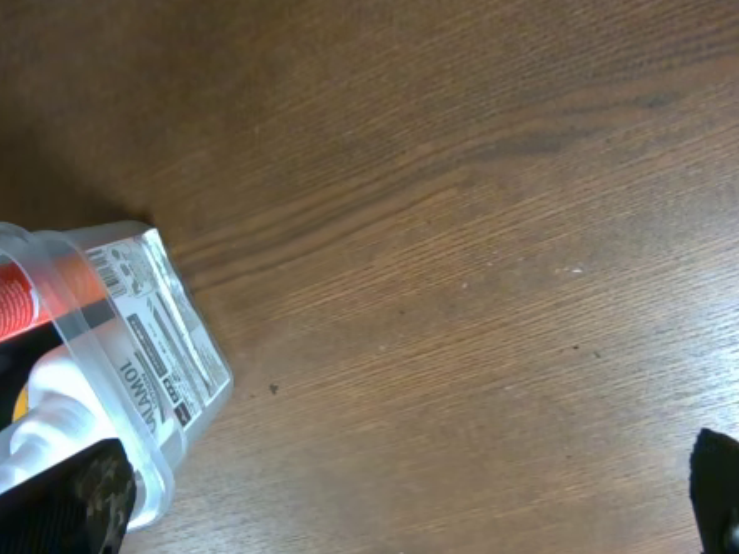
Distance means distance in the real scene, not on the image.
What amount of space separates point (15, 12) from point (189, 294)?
0.169 m

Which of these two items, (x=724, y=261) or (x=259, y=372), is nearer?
(x=724, y=261)

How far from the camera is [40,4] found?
0.279 meters

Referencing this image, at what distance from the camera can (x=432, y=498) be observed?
31.2 centimetres

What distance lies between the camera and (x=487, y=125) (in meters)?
0.256

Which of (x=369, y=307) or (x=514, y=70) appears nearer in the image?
(x=514, y=70)

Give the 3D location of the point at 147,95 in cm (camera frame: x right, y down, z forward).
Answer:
(-11.4, -9.3, 28.1)

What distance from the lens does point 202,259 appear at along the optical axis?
29.8 cm

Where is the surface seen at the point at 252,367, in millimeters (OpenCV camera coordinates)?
(-66, 51, 310)

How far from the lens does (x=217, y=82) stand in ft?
0.895

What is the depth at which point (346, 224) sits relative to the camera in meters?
0.280

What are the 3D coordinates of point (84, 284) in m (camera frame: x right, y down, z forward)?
(-0.117, 0.003, 0.226)

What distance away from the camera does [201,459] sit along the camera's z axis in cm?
33.2

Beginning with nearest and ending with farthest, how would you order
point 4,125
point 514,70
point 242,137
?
point 514,70 → point 242,137 → point 4,125

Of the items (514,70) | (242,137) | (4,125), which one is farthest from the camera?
(4,125)

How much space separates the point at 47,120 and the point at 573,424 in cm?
32.5

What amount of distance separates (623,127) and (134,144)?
24.5 cm

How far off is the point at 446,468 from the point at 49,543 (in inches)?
10.18

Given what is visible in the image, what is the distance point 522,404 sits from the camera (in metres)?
0.288

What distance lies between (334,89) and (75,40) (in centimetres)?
13.8

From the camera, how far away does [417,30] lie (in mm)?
251

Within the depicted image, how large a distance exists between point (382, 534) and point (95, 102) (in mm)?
291

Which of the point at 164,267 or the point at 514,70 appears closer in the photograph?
the point at 514,70
